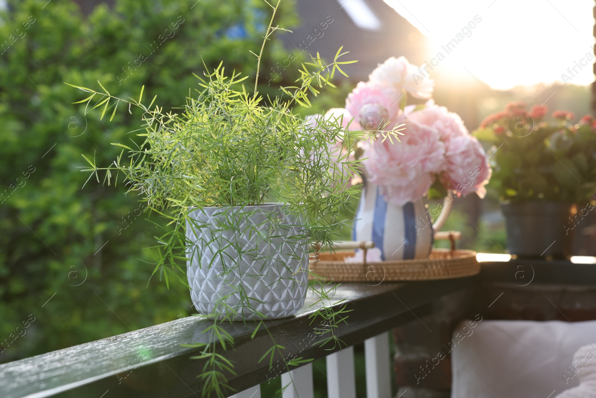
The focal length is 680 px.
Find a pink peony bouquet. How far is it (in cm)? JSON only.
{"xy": [419, 140], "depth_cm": 127.3}
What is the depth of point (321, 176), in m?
0.924
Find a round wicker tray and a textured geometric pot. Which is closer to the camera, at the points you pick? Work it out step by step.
Round wicker tray: pixel (395, 268), depth ~ 126.2 cm
Textured geometric pot: pixel (247, 262), depth ~ 90.6 cm
Depths: 90.6 < 126.2
Closer: textured geometric pot
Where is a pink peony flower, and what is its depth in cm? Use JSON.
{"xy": [406, 163], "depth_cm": 126.6}
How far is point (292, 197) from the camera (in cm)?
92.3
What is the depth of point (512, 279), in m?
1.604
